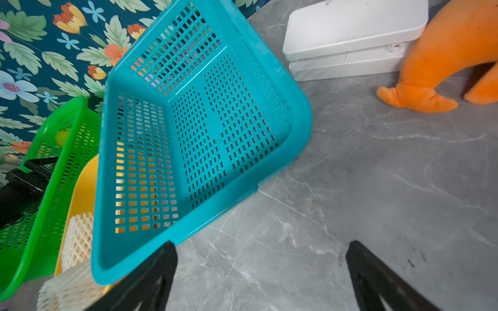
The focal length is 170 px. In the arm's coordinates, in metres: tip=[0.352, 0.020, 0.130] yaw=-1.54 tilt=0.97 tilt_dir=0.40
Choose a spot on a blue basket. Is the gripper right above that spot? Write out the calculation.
Blue basket: at (188, 121)
Going straight down, the gripper lands at: (309, 242)
Error right in the image ≈ -0.208 m
Error up in the image ≈ 0.196 m
Image right, in the arm's axes = (cos(yaw), sin(yaw)) = (cos(-1.54), sin(-1.54)) = (0.031, -1.000)
Image up, in the arm's axes = (-sin(yaw), cos(yaw)) = (1.000, 0.031)
Move = error right * image right + error up * image up = -0.208 * (0.031, -1.000) + 0.196 * (1.000, 0.031) = (0.190, 0.214) m
Target = tip + move = (0.352, 0.020) + (0.190, 0.214) = (0.542, 0.234) m
Distance to move = sqrt(0.190^2 + 0.214^2) = 0.286 m
Lined up (within 0.02 m)? 0.286 >= 0.02, so no
